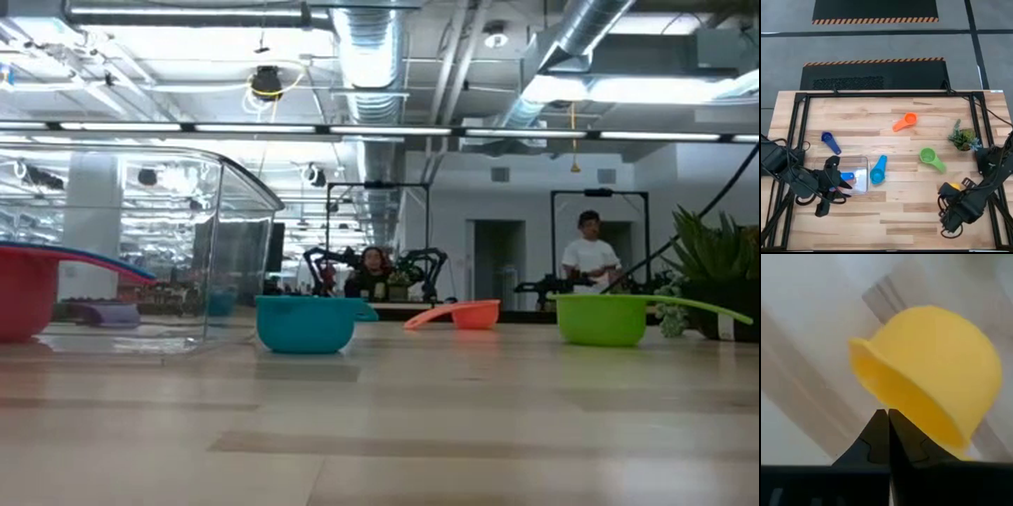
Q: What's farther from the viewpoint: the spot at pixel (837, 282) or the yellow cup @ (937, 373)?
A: the spot at pixel (837, 282)
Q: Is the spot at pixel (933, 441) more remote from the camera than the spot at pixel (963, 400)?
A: no
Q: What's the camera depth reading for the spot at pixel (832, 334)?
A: The spot at pixel (832, 334) sits about 14.9 centimeters away.
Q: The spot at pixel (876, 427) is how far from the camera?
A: It's 8.3 centimeters away.
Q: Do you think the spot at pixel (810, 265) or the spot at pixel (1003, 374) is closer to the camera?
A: The spot at pixel (810, 265), I think.
